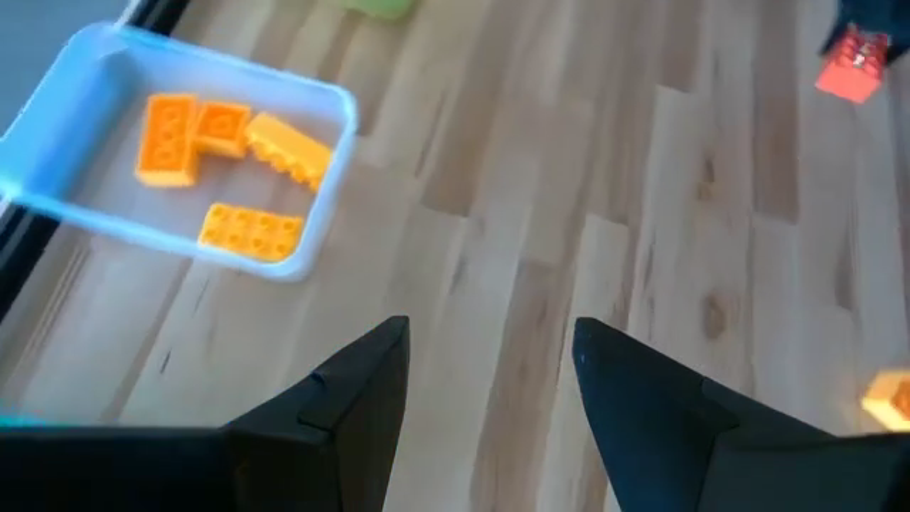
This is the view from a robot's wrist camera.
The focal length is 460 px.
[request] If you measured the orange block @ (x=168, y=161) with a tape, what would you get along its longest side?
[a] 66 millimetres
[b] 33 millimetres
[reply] [a] 66 millimetres
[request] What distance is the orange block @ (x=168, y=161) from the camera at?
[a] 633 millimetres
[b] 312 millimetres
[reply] [b] 312 millimetres
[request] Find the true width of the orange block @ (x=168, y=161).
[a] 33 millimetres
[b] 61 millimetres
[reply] [a] 33 millimetres
